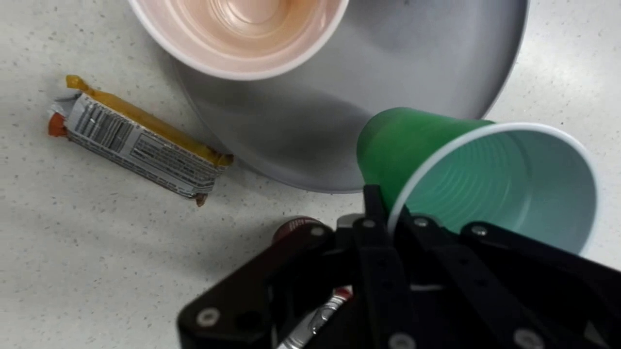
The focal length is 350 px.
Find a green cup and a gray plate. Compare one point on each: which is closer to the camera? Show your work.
Green cup: at (468, 170), depth ≈ 20.6 cm
Gray plate: at (417, 54), depth ≈ 28.0 cm
Depths: 20.6 < 28.0
Closer to the camera: green cup
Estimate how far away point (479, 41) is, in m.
0.282
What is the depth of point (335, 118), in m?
0.290
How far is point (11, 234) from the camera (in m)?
0.289
